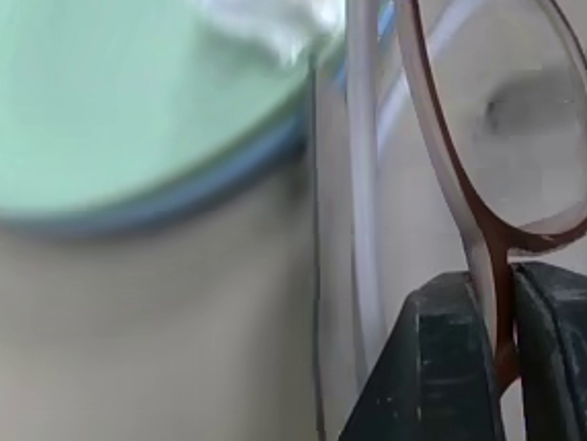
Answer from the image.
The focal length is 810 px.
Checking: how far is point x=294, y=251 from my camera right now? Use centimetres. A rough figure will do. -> It's about 22 centimetres away.
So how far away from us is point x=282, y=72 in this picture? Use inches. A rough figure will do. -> I'd say 9 inches.
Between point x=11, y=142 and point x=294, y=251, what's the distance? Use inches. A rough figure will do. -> Looks like 4 inches.
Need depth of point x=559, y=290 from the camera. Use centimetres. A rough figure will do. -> Point x=559, y=290 sits about 8 centimetres away.
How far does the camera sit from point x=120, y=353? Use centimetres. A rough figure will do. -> Estimated at 23 centimetres.
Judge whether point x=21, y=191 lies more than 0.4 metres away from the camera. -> no
